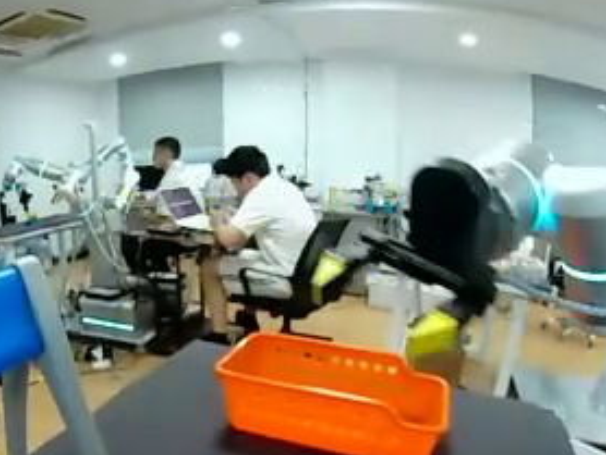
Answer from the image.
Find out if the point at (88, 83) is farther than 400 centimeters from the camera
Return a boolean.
true
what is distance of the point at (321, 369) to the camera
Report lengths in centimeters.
The point at (321, 369) sits about 65.1 centimeters away.
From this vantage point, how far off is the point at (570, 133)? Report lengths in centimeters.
472.1 centimeters or so.
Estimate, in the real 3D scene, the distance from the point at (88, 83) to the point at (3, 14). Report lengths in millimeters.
Approximately 2822 millimeters.
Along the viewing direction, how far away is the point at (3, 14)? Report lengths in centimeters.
Maybe 299.7 centimeters.
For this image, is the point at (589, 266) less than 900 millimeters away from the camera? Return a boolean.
true
